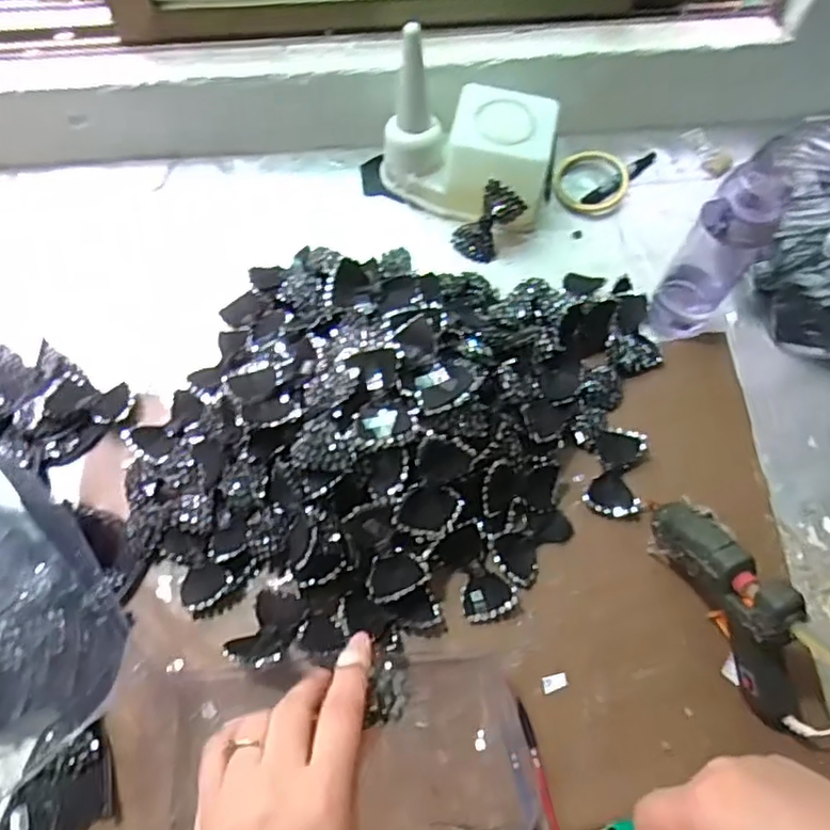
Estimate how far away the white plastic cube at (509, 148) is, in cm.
81.2
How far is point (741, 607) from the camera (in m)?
0.580
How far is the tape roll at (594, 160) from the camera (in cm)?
87.9
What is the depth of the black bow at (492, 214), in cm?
82.0
